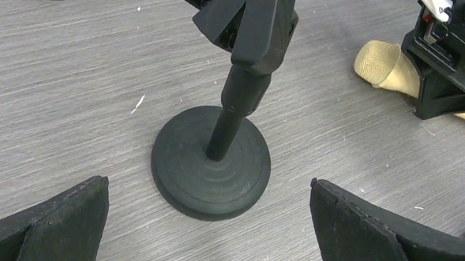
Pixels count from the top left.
Are my finger tips less than 25 centimeters off from the black stand near (211, 156)?
(A) Yes (B) No
Answer: (A) Yes
